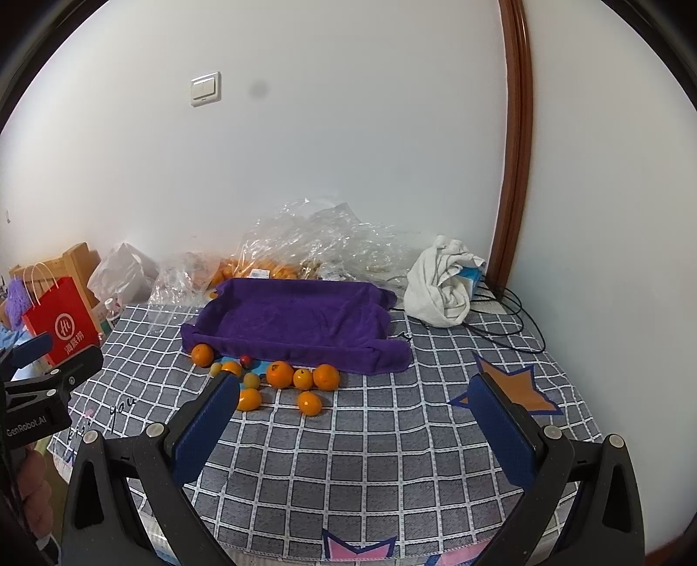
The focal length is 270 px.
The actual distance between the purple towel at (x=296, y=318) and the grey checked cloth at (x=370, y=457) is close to 12.2 inches.
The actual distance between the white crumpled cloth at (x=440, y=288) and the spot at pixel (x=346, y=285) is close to 7.7 inches.
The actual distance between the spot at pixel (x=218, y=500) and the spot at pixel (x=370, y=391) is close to 10.5 inches.
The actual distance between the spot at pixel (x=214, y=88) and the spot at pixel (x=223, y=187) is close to 11.2 inches.
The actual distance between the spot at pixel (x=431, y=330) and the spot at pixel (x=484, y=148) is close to 19.4 inches.
